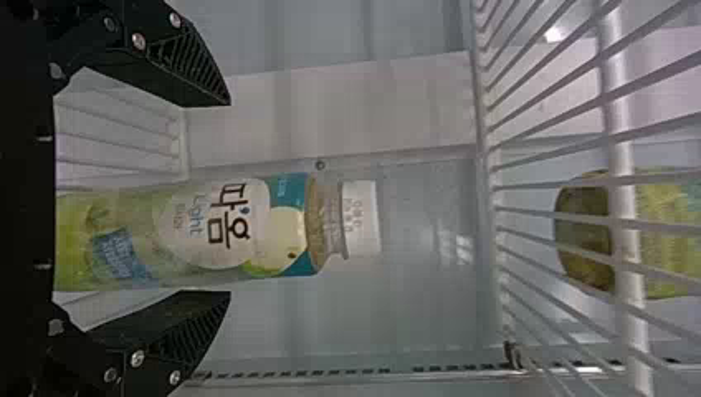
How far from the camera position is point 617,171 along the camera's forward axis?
145mm

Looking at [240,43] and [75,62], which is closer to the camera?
[75,62]

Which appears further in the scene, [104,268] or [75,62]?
[104,268]

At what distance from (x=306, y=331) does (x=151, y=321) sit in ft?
0.747

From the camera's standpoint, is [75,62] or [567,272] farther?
[567,272]

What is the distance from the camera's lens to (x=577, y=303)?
1.080 ft

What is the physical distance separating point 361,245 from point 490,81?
0.688ft

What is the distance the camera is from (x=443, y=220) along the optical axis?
0.335 m

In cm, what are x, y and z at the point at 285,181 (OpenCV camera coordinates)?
(-3.5, -0.8, 18.0)

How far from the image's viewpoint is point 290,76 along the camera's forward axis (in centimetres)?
33.1

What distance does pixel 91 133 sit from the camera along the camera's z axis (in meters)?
0.305

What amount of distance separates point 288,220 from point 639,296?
150mm

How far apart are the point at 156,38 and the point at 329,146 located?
204 millimetres

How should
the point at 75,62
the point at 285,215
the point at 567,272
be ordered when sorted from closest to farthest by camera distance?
the point at 75,62 < the point at 285,215 < the point at 567,272

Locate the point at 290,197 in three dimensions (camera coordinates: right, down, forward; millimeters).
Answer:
(-32, 0, 172)

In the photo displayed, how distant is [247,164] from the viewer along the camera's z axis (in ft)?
1.100

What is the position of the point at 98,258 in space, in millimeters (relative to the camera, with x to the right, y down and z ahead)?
(-126, 30, 174)

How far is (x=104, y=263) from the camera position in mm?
174

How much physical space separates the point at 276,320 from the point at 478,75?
0.291 metres

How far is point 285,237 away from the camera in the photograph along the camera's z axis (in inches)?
6.63

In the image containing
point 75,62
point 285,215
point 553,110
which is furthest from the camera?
point 553,110

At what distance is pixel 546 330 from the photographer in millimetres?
331

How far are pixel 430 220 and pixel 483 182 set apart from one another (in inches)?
2.34
